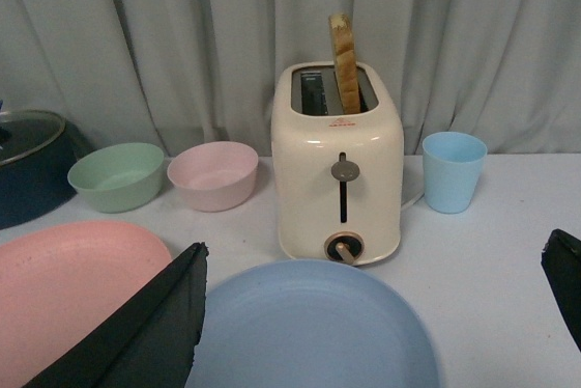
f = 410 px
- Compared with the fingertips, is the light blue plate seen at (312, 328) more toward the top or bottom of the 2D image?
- bottom
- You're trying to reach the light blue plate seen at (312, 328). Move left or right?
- left
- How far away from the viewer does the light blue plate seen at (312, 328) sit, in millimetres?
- 371 millimetres
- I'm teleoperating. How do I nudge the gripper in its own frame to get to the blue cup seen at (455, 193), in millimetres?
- right: 146 millimetres, then down: 220 millimetres, then forward: 327 millimetres
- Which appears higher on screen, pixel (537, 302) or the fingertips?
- the fingertips
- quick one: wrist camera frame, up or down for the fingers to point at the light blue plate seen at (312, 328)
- down
